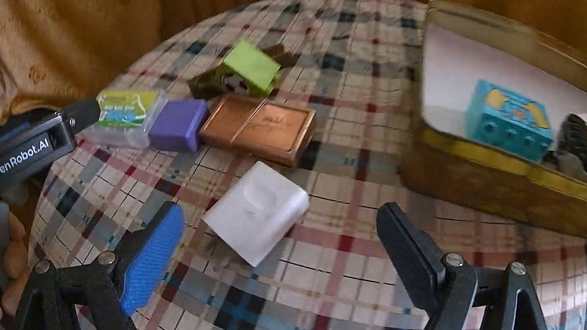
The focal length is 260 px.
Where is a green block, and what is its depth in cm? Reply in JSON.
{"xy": [246, 60], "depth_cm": 18.6}
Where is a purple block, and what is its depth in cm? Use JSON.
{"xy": [174, 130], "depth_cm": 17.6}
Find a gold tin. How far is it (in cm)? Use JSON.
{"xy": [444, 166], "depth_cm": 11.2}
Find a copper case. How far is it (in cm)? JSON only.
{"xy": [267, 130], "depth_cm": 16.6}
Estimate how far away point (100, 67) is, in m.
0.844
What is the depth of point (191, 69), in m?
0.255
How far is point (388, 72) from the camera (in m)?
0.216
